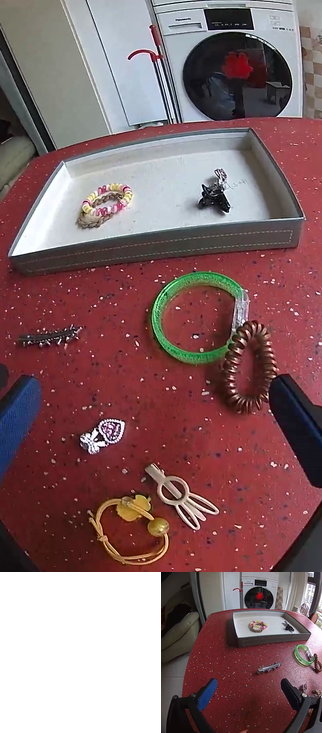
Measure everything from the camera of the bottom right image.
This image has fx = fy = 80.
For this photo, is the spot at pixel column 256, row 662 or the white washing machine at column 259, row 593 closer to the camera?
Options: the spot at pixel column 256, row 662 | the white washing machine at column 259, row 593
the spot at pixel column 256, row 662
For this photo, is the spot at pixel column 233, row 680 or the spot at pixel column 263, row 640 closer to the camera?
Options: the spot at pixel column 263, row 640 | the spot at pixel column 233, row 680
the spot at pixel column 233, row 680
For this photo, is the spot at pixel column 252, row 669 or the spot at pixel column 280, row 697 closer to the camera?
Options: the spot at pixel column 280, row 697 | the spot at pixel column 252, row 669
the spot at pixel column 280, row 697
For this photo, is the spot at pixel column 227, row 595 or the spot at pixel column 220, row 671 closer to the camera?
Options: the spot at pixel column 227, row 595 | the spot at pixel column 220, row 671
the spot at pixel column 220, row 671
How far do you reckon the spot at pixel column 252, row 669 is from the white washing machine at column 259, row 593?
Options: 1272 millimetres | 1834 millimetres
1272 millimetres
